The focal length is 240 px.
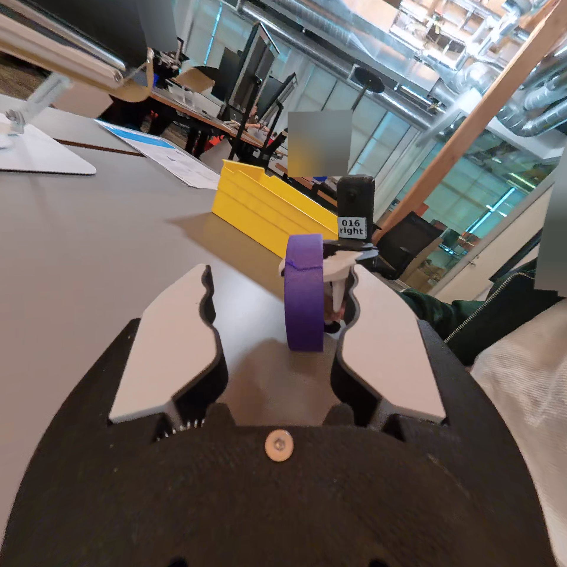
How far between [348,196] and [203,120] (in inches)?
106.75

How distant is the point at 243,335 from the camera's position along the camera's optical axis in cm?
25.9

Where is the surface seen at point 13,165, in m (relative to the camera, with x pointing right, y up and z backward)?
(-0.320, 0.140, -0.282)

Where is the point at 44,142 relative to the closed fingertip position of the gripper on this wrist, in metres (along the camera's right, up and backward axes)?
(-0.358, 0.202, -0.213)

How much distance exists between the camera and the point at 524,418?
0.233 meters

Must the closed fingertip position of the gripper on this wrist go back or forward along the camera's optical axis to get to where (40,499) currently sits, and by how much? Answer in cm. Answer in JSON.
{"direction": "back", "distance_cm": 9.8}

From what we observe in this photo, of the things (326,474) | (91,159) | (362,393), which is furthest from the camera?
(91,159)

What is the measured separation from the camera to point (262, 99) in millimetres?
4137

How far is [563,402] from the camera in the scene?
8.55 inches

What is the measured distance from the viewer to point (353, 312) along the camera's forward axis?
9.5 cm

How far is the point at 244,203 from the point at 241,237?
64 mm

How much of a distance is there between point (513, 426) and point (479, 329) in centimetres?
11.0

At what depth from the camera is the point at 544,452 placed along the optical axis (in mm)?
212

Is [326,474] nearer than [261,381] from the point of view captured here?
Yes

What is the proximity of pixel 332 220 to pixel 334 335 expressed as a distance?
0.354 meters

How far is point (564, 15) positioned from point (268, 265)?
11.011 ft

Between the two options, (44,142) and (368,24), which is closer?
(44,142)

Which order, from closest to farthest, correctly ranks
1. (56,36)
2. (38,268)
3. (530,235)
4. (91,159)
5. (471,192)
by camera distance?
(38,268)
(56,36)
(91,159)
(530,235)
(471,192)

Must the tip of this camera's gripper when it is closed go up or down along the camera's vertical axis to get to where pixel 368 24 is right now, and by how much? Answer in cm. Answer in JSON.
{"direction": "up", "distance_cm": 380.7}

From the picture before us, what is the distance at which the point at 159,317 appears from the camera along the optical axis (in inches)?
3.52

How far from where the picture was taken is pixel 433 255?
174.67 inches

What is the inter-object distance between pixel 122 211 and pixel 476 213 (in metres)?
6.394

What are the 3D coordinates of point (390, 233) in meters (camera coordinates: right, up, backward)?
(1.182, 0.556, -2.627)

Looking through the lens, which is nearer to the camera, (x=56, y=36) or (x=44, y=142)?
(x=56, y=36)

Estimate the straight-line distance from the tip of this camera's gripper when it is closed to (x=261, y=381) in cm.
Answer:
13.0

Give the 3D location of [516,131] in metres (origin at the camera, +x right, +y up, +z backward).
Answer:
(2.947, 1.925, -3.014)

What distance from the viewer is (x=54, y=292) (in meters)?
0.190
